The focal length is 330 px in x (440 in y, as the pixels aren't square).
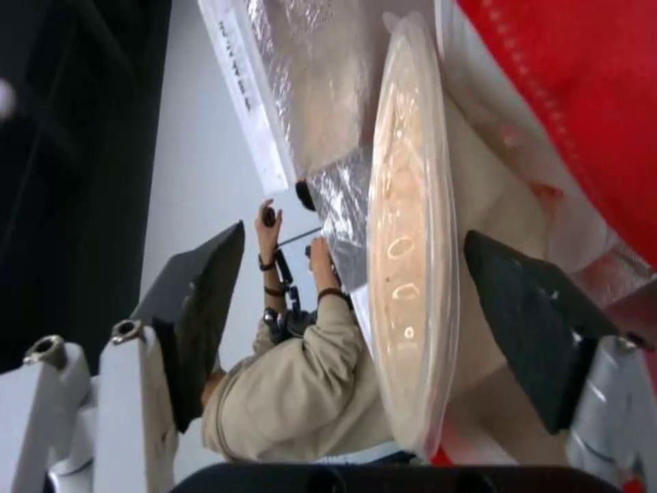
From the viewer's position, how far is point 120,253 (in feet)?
10.29

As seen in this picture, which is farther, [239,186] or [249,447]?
[239,186]

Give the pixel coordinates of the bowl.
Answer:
(410, 233)

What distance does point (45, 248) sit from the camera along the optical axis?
8.628ft

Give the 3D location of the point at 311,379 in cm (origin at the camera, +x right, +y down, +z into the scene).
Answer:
(-4.1, 25.0, 84.2)

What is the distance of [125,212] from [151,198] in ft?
0.97

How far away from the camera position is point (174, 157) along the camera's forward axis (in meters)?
3.58

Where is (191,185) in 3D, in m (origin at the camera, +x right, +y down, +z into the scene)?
(-1.406, -0.483, 3.439)

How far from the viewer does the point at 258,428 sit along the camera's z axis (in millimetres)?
863

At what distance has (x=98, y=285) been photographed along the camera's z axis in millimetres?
2898

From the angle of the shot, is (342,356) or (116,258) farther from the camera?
(116,258)

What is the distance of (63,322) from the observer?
261.4 centimetres

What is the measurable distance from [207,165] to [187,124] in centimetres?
51.2

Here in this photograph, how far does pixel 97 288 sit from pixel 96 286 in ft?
0.06

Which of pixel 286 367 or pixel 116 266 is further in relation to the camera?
pixel 116 266

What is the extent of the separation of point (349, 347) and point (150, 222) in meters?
3.19

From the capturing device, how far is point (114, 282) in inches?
118.87

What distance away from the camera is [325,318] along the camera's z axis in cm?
88.8
